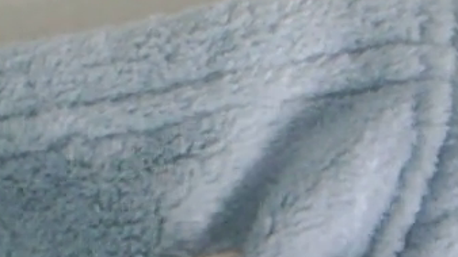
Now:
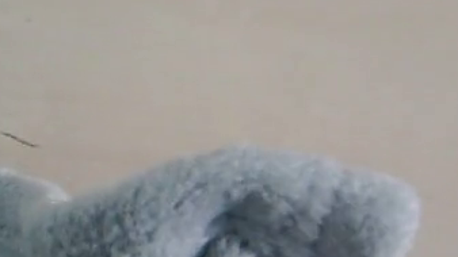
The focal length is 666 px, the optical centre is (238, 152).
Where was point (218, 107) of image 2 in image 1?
out of view
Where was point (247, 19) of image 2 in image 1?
out of view
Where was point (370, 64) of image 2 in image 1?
out of view
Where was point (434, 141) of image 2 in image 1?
out of view
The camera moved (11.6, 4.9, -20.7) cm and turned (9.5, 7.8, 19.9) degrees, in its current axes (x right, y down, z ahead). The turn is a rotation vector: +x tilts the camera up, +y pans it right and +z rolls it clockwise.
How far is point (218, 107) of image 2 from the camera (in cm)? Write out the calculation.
Match in image 1: out of view, so can't triangulate
Depth by eye ≈ 31.9 cm
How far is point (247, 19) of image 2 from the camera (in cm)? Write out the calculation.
Match in image 1: out of view, so can't triangulate
Depth by eye ≈ 32.8 cm
